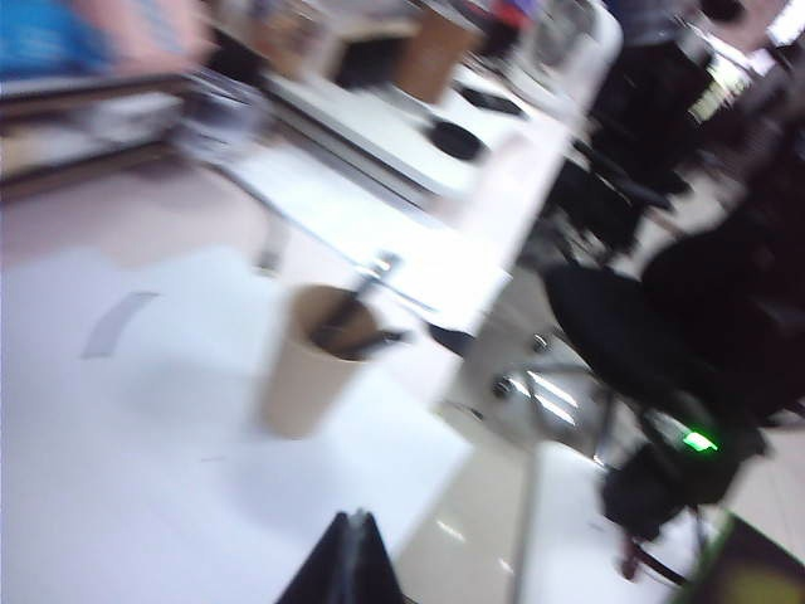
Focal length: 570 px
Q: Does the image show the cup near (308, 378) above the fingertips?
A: yes
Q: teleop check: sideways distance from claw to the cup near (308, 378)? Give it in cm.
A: left 6
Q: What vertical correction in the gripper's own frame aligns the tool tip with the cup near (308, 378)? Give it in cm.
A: down 14
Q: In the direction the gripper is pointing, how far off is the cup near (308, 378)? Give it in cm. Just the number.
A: 23
